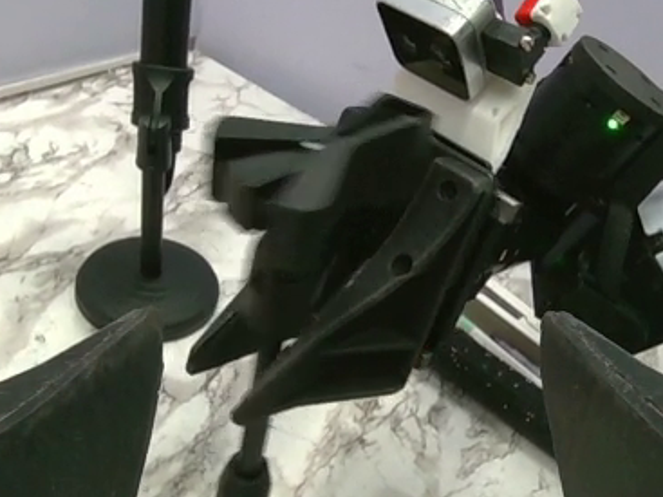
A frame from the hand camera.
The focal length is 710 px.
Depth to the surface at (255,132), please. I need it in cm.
about 22.1 cm
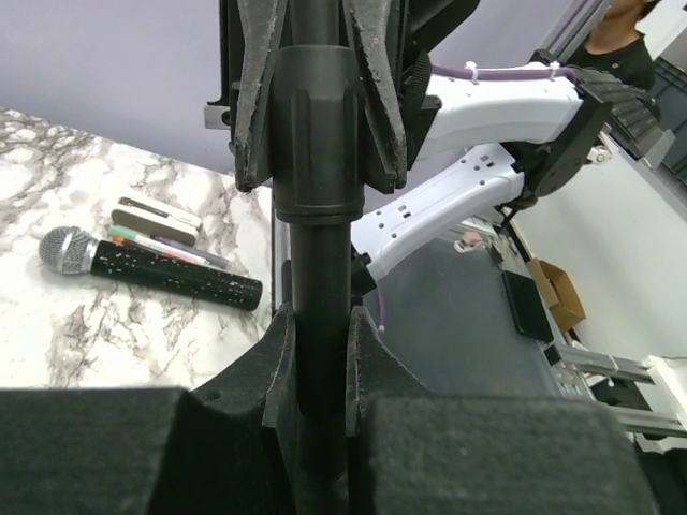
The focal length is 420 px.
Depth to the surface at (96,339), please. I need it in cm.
about 42.0 cm
